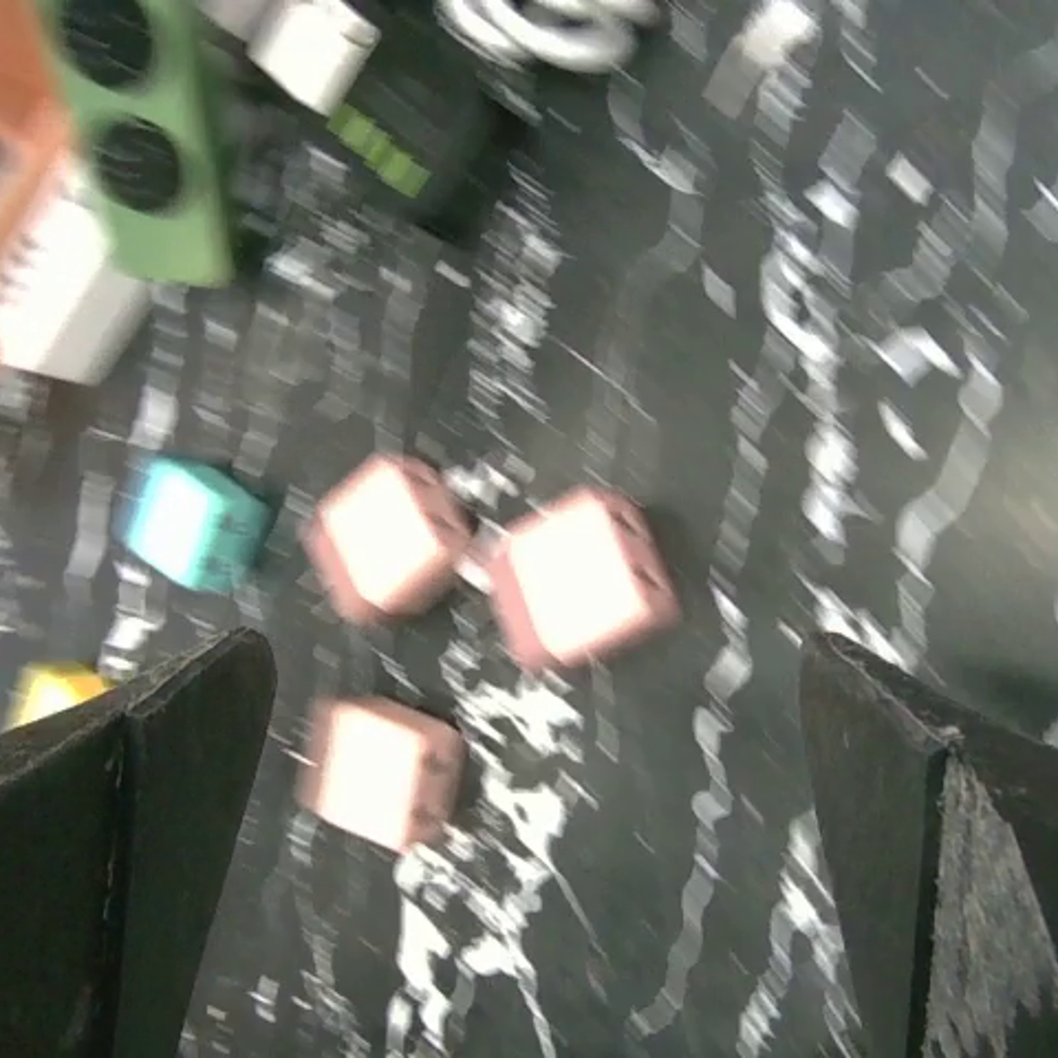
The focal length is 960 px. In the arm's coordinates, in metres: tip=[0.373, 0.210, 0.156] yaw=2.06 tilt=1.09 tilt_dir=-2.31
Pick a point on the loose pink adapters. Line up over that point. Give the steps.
Loose pink adapters: pixel (580, 580)
Where the gripper would land: (816, 648)
Gap right in the image ≈ -0.059 m
Gap up in the image ≈ 0.020 m
Image right, in the arm's axes = (cos(yaw), sin(yaw)) = (cos(2.06), sin(2.06)) = (-0.470, 0.883)
Image up, in the arm's axes = (-sin(yaw), cos(yaw)) = (-0.883, -0.470)
Move = gap right × image right + gap up × image up = -0.059 × (-0.470, 0.883) + 0.020 × (-0.883, -0.470) = (0.010, -0.061) m
New position = tip + move = (0.373, 0.210) + (0.010, -0.061) = (0.383, 0.149) m
Distance to move = √(0.010² + (-0.061)²) = 0.062 m
Lined up before moving (within 0.02 m)? 0.062 ≥ 0.02, so no
